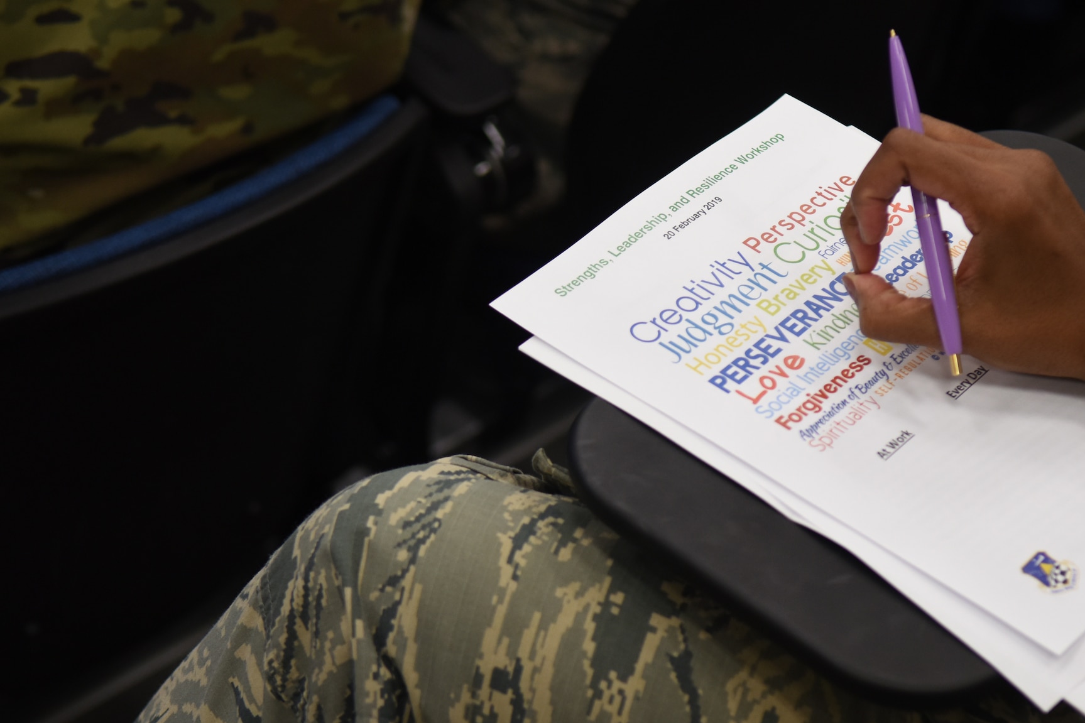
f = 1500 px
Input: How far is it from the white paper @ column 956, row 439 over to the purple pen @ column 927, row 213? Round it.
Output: I get 9 centimeters.
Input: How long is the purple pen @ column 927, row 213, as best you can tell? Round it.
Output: It's 13 centimeters long.
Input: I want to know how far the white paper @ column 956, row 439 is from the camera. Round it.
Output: Somewhere near 54 centimeters.
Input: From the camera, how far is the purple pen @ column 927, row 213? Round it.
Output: The camera is 56 centimeters from the purple pen @ column 927, row 213.
